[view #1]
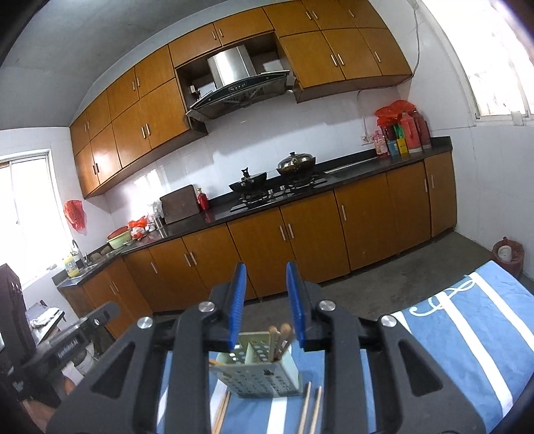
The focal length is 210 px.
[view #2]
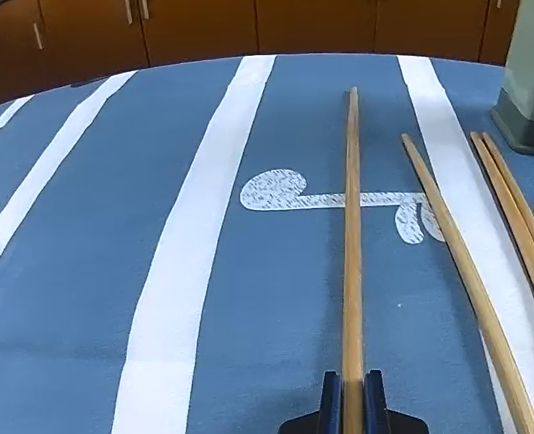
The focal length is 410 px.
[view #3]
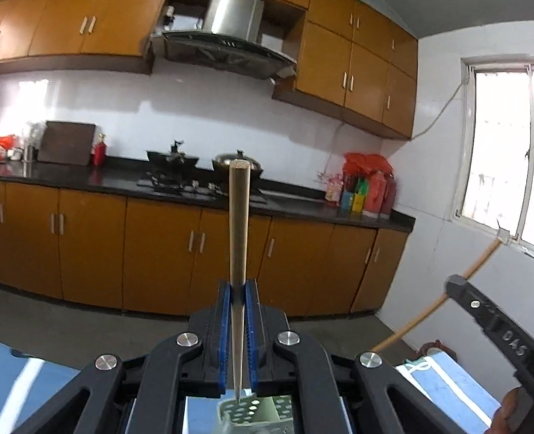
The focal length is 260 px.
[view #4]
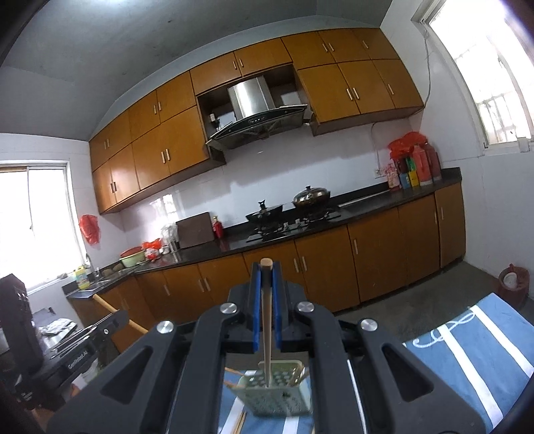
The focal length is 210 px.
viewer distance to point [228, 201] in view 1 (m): 1.89
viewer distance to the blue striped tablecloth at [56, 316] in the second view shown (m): 0.16
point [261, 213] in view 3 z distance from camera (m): 1.38
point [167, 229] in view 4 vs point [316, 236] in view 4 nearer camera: point [316, 236] in view 4
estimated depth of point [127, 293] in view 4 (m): 1.43
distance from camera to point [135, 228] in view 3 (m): 1.17
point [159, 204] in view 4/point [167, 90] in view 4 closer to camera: point [167, 90] in view 4
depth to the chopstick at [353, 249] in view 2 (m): 0.16
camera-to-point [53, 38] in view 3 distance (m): 0.87
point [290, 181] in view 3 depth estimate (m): 2.00
